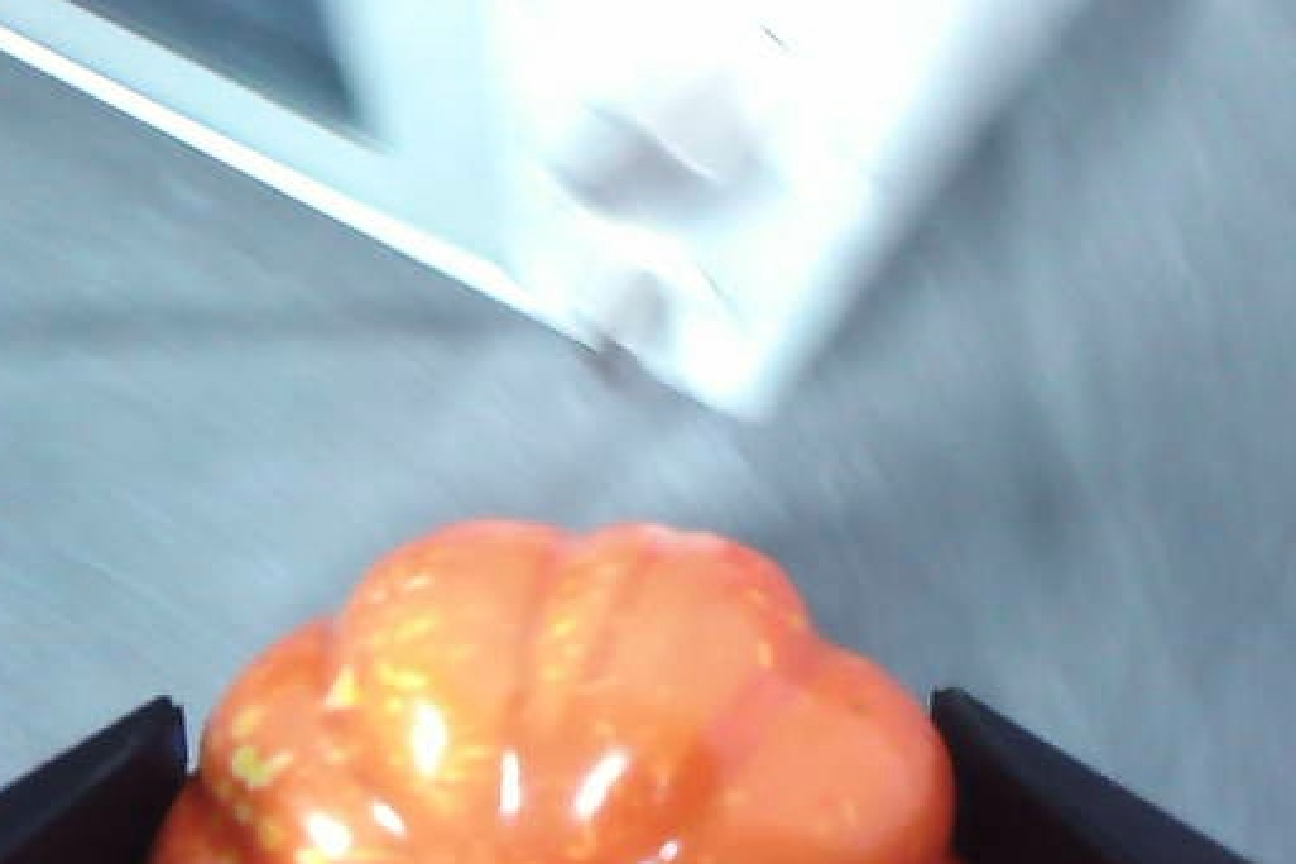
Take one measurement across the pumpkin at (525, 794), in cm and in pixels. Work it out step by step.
Actual span ~ 6.6 cm
Edges: (183, 794), (951, 794)
Span in pixels = 951 - 183 = 768 px
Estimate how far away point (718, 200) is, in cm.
17.8
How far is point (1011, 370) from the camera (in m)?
0.29
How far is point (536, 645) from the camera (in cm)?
9.2
